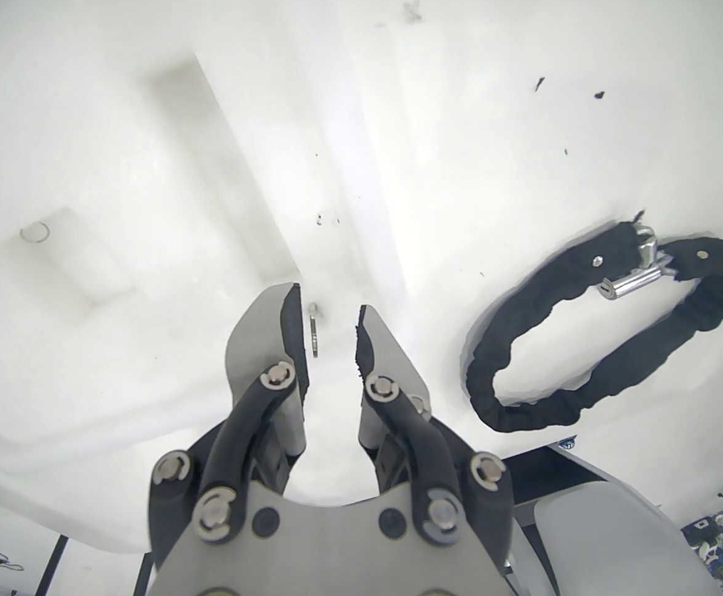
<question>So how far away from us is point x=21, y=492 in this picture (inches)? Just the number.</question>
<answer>9.3</answer>
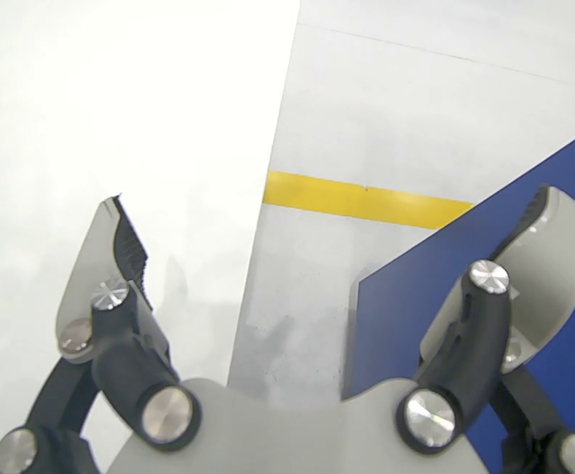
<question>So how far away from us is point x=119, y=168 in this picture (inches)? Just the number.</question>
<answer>9.1</answer>
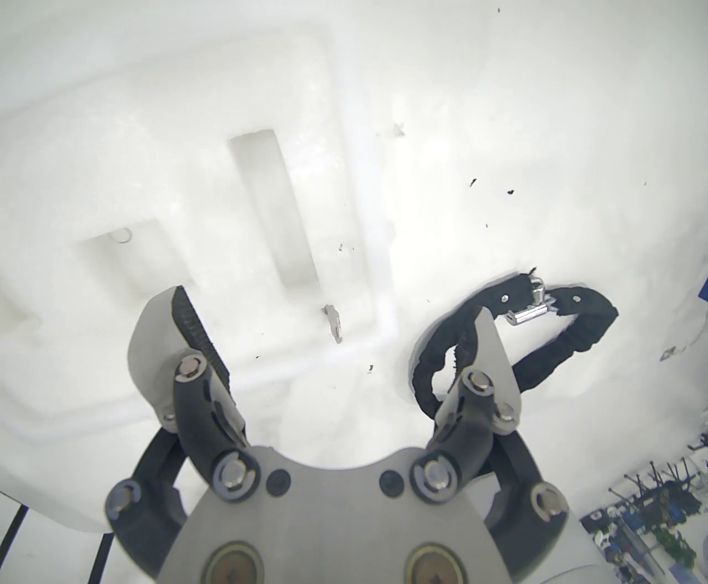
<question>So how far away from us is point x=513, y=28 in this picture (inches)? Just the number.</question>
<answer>5.7</answer>
